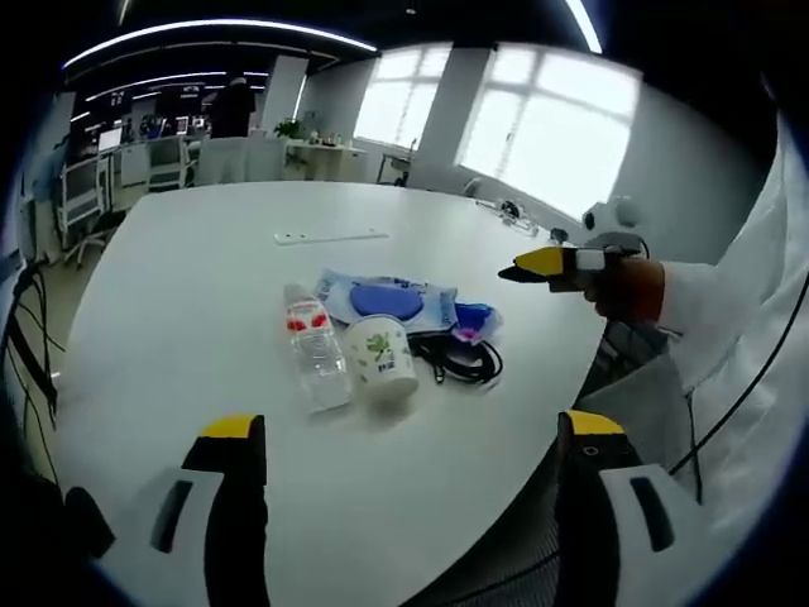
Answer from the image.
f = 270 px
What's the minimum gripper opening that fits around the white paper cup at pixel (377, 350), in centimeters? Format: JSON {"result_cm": 5.9}
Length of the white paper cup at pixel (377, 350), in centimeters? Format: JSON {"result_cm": 9.4}
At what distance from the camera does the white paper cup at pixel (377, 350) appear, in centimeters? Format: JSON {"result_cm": 26.4}
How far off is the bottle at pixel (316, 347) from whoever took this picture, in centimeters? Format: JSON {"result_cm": 24.9}
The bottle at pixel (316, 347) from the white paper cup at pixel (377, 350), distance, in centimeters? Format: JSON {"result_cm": 6.1}
